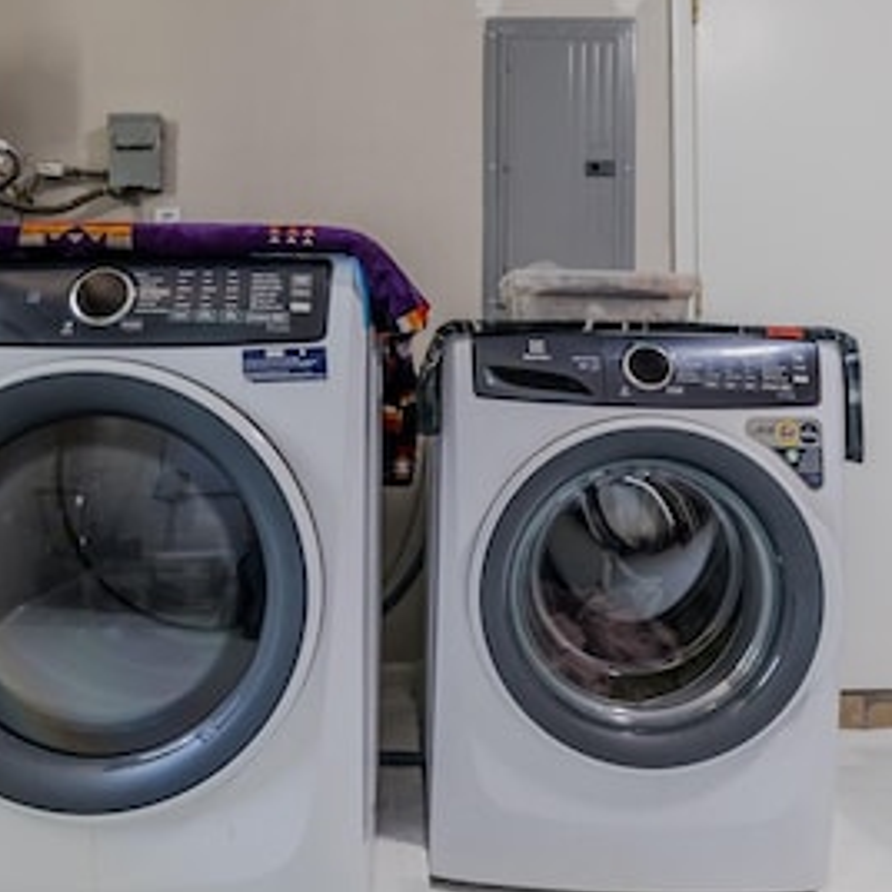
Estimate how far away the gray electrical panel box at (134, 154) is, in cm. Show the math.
Edge pixels: (137, 112), (137, 196)
True size ~ 20.6 cm
Size in the image = 196 - 112 = 84 px
Focal length ~ 910 px
Depth = focal length * true size / size in the image = 910 * 20.6 / 84 = 223.2 cm
